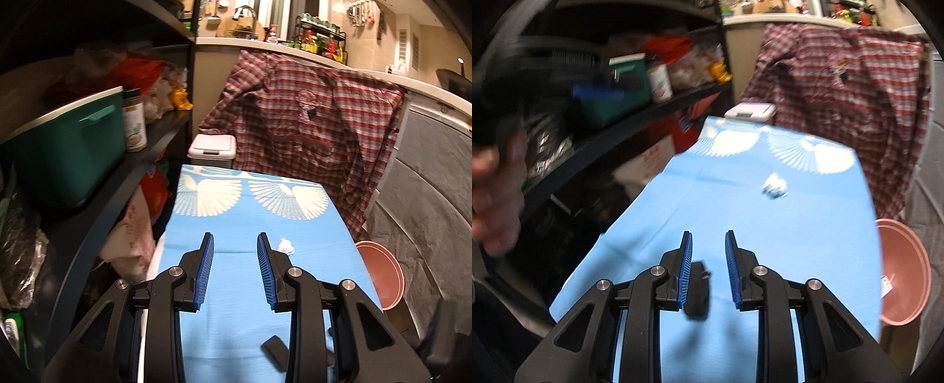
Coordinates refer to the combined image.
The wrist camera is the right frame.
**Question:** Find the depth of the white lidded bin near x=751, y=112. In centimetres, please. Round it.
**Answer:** 68 cm.

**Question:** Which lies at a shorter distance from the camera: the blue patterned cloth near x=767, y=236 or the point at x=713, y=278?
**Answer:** The point at x=713, y=278.

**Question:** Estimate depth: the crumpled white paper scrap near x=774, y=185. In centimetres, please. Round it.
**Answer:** 30 cm.

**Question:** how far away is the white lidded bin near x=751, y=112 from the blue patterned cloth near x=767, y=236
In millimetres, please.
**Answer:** 588 mm.

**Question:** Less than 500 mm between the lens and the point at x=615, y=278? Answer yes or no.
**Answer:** Yes.

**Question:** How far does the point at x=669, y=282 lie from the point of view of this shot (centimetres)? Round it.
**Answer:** 7 cm.

